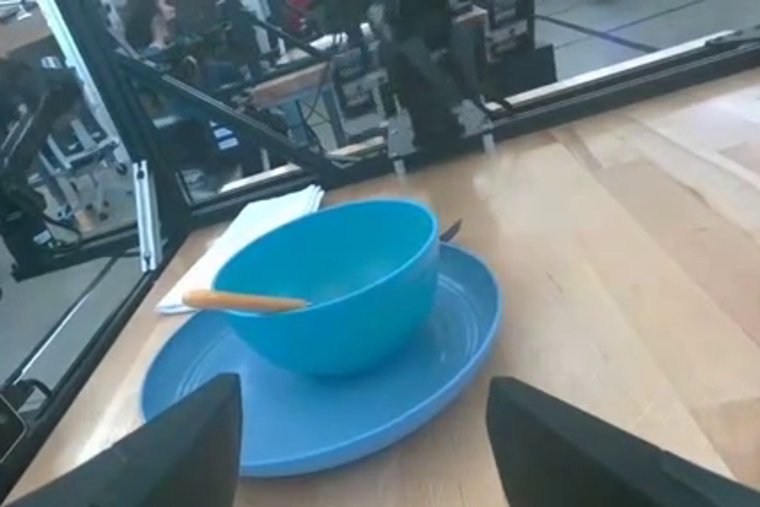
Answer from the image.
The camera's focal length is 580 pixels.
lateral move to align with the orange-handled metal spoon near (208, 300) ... left 6 centimeters
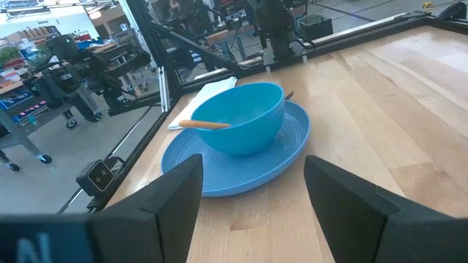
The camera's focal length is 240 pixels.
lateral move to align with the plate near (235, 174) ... left 1 centimeter
